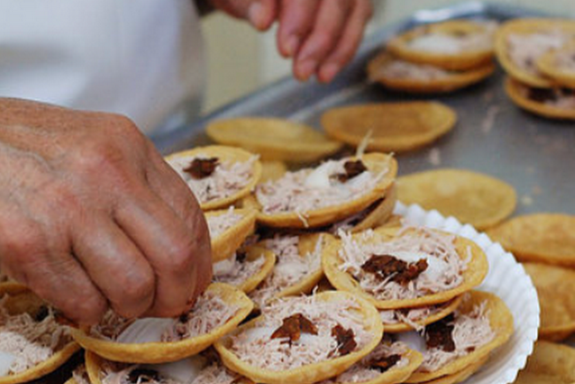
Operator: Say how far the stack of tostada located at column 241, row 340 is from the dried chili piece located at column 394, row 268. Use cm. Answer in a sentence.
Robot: I'd say 7.5 centimetres.
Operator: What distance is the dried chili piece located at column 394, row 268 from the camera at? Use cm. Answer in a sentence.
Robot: The dried chili piece located at column 394, row 268 sits about 66.0 centimetres away.
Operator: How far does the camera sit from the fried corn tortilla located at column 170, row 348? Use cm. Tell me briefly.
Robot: Around 61.5 centimetres.
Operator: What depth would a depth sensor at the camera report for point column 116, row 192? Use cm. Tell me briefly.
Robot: Roughly 58.7 centimetres from the viewpoint.
